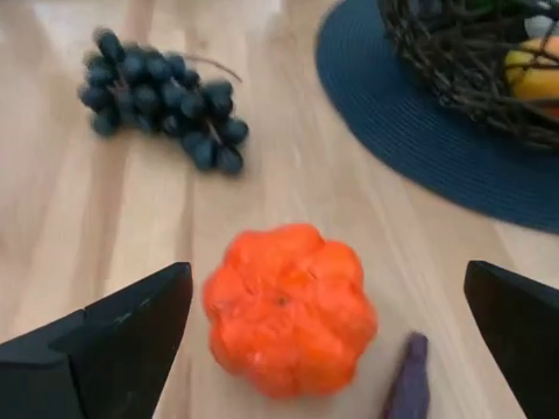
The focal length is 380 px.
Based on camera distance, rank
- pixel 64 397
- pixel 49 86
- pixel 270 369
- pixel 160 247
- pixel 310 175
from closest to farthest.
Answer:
pixel 64 397 < pixel 270 369 < pixel 160 247 < pixel 310 175 < pixel 49 86

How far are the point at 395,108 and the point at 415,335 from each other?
7.03 inches

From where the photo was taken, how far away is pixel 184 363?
18.7 cm

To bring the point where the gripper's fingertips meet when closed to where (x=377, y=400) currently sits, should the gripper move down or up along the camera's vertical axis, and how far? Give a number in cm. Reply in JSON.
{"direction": "down", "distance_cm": 7.1}

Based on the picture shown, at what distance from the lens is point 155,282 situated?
0.090 meters

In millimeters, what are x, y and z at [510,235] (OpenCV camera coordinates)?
(142, 16, 225)

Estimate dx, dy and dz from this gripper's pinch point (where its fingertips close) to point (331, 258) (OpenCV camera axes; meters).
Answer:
(0.008, 0.002, 0.048)

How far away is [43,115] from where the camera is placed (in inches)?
11.75

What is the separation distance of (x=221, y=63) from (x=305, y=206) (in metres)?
0.172

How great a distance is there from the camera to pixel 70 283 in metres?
0.214

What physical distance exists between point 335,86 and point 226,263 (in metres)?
0.201

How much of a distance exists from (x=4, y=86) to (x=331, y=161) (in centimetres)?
28.3

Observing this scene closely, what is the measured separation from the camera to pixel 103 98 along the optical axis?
0.272 meters

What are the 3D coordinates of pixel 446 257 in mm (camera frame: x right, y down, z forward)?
(98, 28, 217)

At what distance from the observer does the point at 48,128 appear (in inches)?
11.42

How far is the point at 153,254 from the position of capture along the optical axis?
224 mm

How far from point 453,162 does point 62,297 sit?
0.847 feet

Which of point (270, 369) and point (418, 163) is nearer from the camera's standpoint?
point (270, 369)

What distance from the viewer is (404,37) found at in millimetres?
243

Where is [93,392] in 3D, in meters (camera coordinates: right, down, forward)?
(-0.031, 0.031, 0.064)

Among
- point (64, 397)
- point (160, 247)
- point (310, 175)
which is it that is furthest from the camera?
point (310, 175)

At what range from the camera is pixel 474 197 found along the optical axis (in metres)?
0.240

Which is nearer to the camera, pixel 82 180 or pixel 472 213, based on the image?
pixel 472 213

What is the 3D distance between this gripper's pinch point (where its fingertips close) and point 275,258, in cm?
5.0

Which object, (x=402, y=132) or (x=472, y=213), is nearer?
(x=472, y=213)

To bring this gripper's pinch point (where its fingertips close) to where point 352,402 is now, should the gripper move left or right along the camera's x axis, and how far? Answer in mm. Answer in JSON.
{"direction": "right", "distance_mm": 20}

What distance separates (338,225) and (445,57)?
4.73 inches
